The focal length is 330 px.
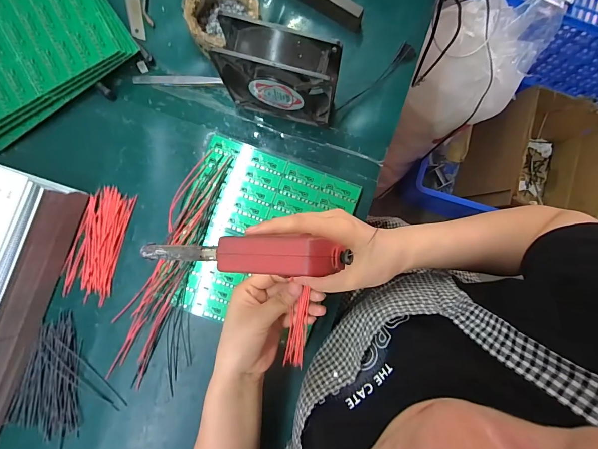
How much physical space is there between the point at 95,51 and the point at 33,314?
307 mm

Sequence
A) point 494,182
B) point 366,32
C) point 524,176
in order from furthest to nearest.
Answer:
point 524,176, point 494,182, point 366,32

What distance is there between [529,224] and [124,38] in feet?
1.613

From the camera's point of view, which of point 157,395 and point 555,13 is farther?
point 555,13

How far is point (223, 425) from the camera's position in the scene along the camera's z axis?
31.1 centimetres

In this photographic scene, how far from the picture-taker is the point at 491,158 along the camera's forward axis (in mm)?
962

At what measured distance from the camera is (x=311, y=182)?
403mm

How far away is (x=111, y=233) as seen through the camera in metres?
0.414

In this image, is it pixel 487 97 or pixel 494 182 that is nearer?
pixel 487 97

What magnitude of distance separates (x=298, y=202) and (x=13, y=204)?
0.948ft

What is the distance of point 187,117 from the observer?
42.5cm

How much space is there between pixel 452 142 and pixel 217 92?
950mm

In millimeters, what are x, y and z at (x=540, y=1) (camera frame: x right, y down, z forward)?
(463, -425, 602)

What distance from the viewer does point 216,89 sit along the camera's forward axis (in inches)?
16.94

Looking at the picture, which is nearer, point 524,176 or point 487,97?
point 487,97

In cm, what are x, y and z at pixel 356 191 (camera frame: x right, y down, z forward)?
(7.2, -4.0, 40.0)

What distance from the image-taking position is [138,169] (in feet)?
1.395

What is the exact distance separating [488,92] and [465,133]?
45.9 centimetres

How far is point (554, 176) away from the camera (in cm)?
102.7

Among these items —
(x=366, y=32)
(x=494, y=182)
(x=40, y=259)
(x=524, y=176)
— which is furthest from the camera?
(x=524, y=176)

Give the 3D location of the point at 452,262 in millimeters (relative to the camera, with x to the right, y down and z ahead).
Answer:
(154, 38, 317)

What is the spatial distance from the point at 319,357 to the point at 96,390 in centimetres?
27.1

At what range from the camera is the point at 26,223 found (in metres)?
0.358
